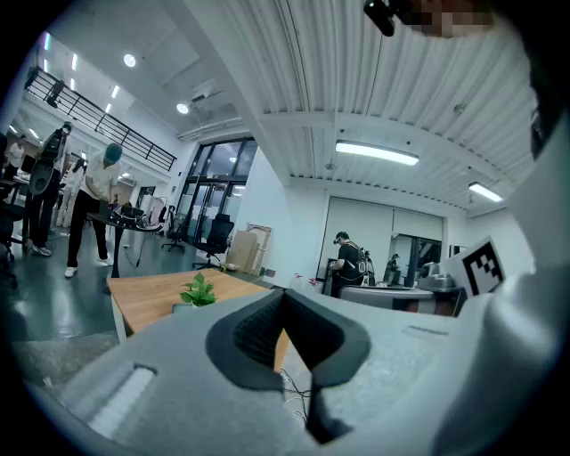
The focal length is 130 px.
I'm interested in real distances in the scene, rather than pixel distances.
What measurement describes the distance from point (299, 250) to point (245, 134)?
15.184 ft

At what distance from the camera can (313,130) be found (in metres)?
1.780

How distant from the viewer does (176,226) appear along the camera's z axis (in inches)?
138.71

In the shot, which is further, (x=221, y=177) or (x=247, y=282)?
(x=221, y=177)

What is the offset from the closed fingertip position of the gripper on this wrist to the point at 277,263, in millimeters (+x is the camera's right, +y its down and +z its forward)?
(-192, 856, 3122)

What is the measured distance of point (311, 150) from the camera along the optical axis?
7.317 ft

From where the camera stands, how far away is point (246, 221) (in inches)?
142.69

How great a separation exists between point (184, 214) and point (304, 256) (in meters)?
4.847

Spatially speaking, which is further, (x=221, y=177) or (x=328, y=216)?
(x=221, y=177)

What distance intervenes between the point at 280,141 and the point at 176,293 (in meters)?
2.479

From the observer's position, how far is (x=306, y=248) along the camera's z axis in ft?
10.404

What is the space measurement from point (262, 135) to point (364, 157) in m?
1.822

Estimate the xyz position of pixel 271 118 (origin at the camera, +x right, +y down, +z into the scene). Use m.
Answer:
(-0.189, -1.495, 1.557)

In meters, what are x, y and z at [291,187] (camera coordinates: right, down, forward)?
(0.180, -1.036, 3.502)

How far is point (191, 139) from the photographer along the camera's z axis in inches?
192.30

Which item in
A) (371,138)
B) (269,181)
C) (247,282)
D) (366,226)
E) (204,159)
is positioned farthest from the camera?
(204,159)

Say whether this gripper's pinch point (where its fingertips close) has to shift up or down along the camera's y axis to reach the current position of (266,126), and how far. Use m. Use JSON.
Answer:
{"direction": "up", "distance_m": 1.524}

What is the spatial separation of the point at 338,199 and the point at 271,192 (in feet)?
5.943

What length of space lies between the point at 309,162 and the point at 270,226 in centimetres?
180.6

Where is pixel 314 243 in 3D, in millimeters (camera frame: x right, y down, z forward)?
(716, 416, 3158)

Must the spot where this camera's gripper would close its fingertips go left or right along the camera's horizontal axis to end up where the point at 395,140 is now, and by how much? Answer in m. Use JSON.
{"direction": "right", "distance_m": 1.637}

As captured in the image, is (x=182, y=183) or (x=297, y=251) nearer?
(x=297, y=251)

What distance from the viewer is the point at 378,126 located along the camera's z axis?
123.5 cm

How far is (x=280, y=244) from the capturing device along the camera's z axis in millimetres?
3302

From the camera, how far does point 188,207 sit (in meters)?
4.658

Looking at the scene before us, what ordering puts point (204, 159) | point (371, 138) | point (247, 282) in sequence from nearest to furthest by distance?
point (247, 282)
point (371, 138)
point (204, 159)

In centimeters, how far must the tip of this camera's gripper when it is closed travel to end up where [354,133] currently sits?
229.7
